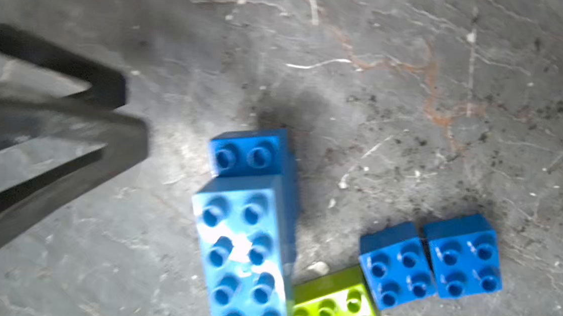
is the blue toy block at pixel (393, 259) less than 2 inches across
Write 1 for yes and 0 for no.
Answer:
1
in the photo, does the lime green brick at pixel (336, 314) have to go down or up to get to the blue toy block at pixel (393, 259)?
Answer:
up
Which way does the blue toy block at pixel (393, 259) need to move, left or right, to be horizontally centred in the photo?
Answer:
left
